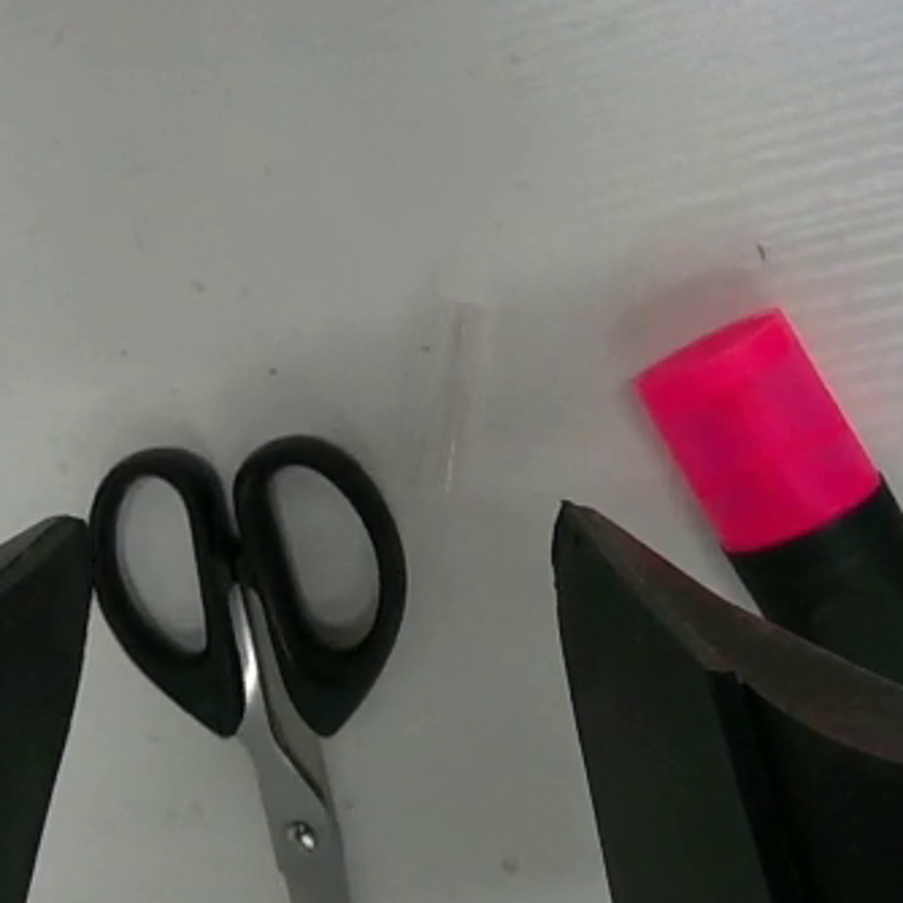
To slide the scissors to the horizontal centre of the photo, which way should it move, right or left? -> right
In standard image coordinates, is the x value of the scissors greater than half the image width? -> no
